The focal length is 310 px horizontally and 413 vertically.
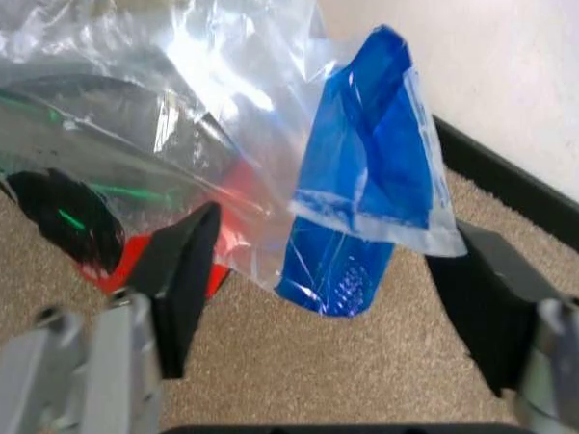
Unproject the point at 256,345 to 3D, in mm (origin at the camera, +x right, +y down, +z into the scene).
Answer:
(-36, 105, 337)

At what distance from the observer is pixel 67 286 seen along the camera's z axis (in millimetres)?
334

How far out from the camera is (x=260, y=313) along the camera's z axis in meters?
0.35

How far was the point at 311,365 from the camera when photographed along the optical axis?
33.8 centimetres

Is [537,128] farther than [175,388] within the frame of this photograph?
Yes

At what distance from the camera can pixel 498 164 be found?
43.5 cm

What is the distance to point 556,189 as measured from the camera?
0.42 metres

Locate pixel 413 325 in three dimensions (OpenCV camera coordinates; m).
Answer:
(0.147, 0.097, 0.372)

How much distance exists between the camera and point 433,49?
39.7cm

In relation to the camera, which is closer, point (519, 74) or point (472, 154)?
point (519, 74)

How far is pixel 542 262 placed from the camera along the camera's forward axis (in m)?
0.44

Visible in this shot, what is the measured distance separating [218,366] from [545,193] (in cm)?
45.9

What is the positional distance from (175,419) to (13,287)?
0.682 ft

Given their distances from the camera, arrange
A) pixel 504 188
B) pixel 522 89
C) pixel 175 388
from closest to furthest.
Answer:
pixel 175 388
pixel 522 89
pixel 504 188

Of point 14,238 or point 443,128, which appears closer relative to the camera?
point 14,238

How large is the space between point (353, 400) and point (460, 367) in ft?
0.44

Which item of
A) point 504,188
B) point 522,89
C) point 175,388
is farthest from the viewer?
point 504,188

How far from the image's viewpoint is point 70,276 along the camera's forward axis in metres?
0.34

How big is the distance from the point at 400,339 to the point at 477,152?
0.770ft

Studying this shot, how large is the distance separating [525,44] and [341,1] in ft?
0.71

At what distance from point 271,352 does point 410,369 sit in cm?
15.7

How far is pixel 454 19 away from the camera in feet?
1.21

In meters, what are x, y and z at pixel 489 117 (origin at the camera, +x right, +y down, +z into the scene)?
(0.263, -0.098, 0.412)
